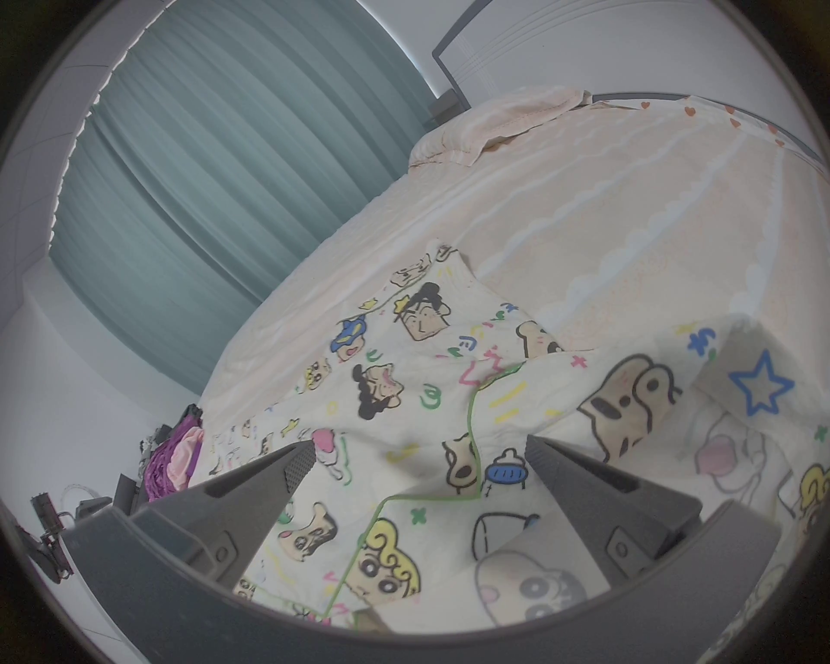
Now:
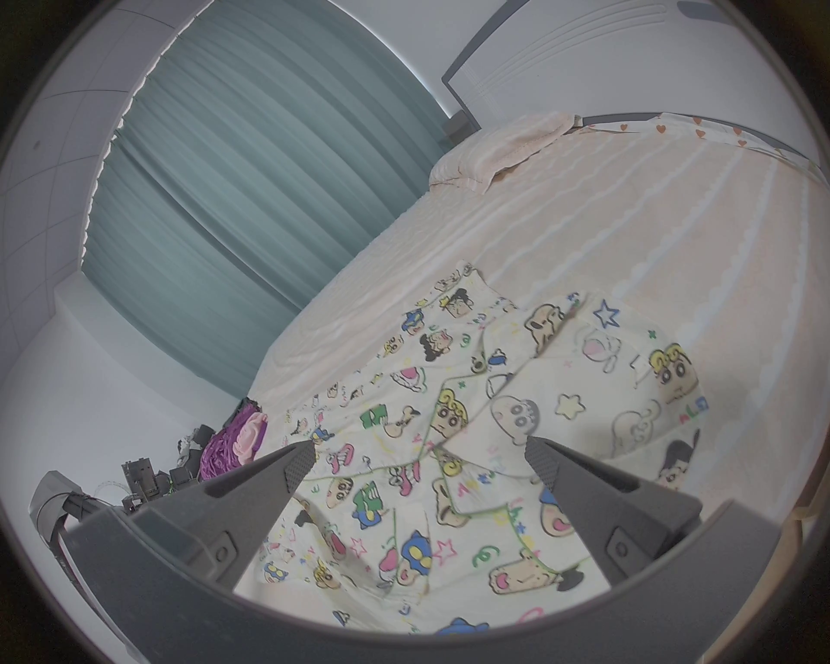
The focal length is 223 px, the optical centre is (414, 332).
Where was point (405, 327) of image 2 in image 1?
[335, 346]
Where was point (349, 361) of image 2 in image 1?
[274, 384]
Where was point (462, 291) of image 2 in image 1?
[431, 287]
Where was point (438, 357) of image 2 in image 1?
[377, 417]
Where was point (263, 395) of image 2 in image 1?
[206, 405]
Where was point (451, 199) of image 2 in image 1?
[430, 175]
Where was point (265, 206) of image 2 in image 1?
[228, 187]
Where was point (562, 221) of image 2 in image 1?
[596, 186]
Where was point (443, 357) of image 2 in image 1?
[385, 420]
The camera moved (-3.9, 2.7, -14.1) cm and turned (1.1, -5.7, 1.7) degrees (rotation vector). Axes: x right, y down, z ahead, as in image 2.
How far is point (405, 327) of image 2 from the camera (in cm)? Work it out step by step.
Same point in image 1: (335, 346)
Lens distortion: small
With the camera's turn undone = (335, 346) rotated by (-1.1, 5.7, -1.7) degrees = (360, 352)
Parallax in x = 360 - 405 = -45 px
Pixels from centre = 360 - 414 = -54 px
Depth = (focal length * move right - pixels from centre * move ahead) / parallax = (223 * (-3.9) - (-54) * (-14.1)) / (-45) = (-869.7 - 761.4) / (-45) = -1631.1 / (-45) = 36.2 cm
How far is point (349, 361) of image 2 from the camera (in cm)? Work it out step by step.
Same point in image 1: (274, 384)
Lens distortion: too large to triangulate
Depth by eye ~ 44.3 cm
